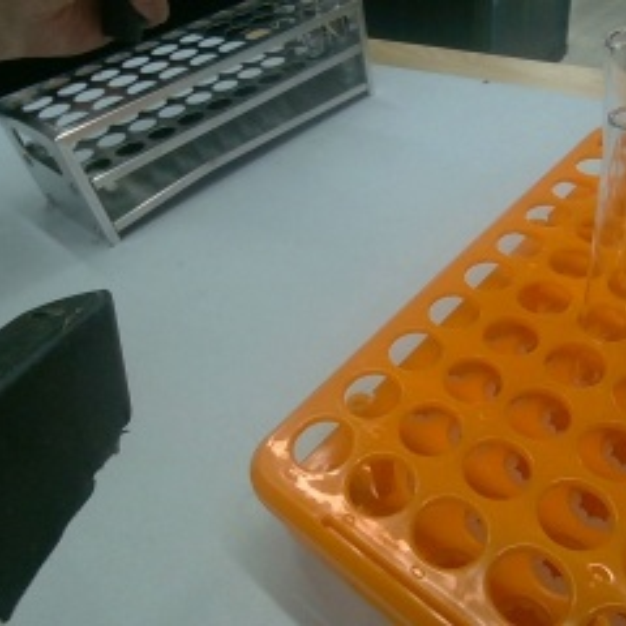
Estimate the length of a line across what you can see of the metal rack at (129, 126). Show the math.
Actual span ≈ 25.1 cm
Edges: (37, 179), (364, 49)
Apparent span = √((364 − 37)² + (179 − 49)²) = 352 px
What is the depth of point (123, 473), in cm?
22.7
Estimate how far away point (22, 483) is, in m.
0.064
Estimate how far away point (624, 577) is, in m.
0.129
